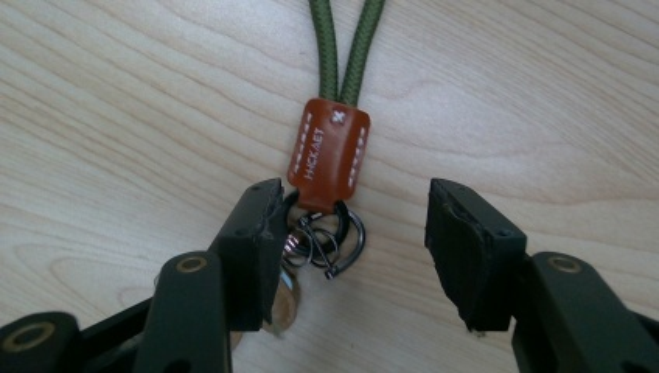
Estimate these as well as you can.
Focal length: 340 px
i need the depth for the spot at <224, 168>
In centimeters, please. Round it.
13
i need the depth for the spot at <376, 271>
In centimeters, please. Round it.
14
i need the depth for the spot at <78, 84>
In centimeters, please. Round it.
13
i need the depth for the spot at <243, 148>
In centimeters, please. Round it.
13
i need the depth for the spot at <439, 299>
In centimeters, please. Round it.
14
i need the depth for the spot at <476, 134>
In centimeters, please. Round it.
13
